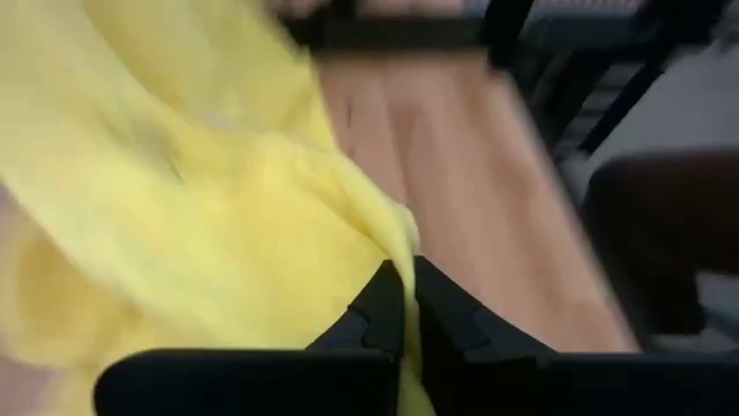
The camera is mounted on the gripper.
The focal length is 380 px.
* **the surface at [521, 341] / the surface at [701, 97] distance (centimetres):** 218.7
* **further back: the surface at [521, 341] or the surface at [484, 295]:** surface at [484, 295]
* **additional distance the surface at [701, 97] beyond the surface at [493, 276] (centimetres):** 134.6
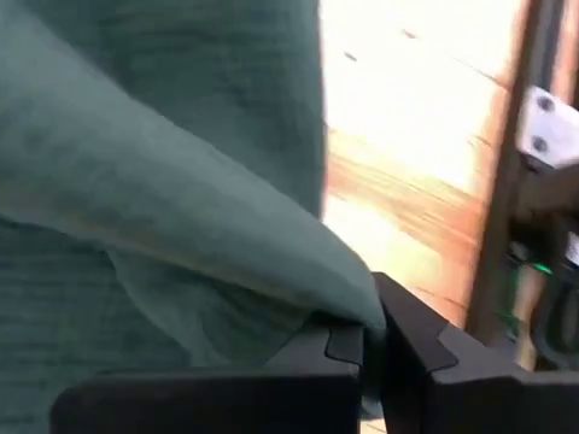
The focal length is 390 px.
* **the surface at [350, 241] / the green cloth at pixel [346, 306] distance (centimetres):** 13.2
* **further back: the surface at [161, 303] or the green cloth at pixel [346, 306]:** surface at [161, 303]
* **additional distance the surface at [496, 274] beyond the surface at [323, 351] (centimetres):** 14.8
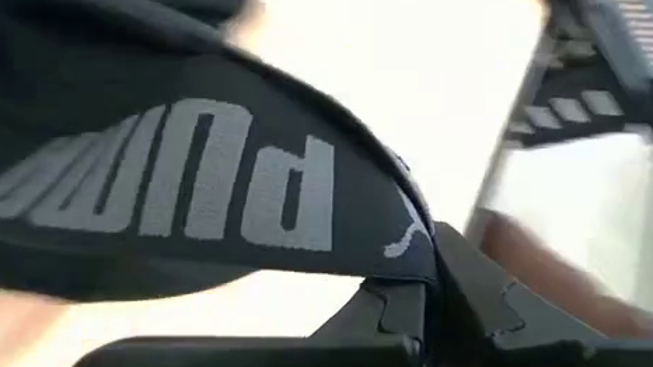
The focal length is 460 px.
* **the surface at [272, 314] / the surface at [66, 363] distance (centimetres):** 9.9
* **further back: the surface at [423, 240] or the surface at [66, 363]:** surface at [66, 363]
